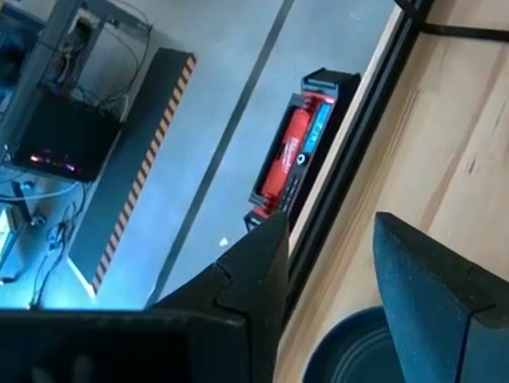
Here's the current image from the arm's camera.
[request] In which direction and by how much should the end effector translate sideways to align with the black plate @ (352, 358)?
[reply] 3.7 centimetres right.
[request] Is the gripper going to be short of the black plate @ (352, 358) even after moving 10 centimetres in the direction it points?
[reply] Yes
